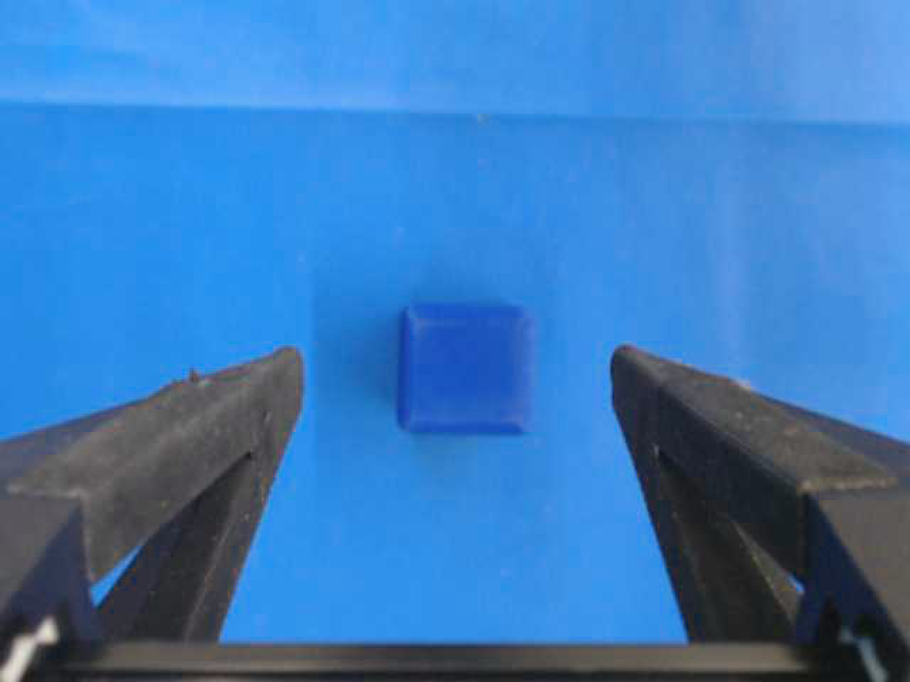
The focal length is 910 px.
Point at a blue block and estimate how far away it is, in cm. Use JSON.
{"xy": [468, 367], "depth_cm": 26.3}
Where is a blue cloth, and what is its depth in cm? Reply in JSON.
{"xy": [740, 213], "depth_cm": 30.3}
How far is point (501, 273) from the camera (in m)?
0.301
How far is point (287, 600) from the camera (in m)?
0.302
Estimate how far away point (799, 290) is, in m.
0.305
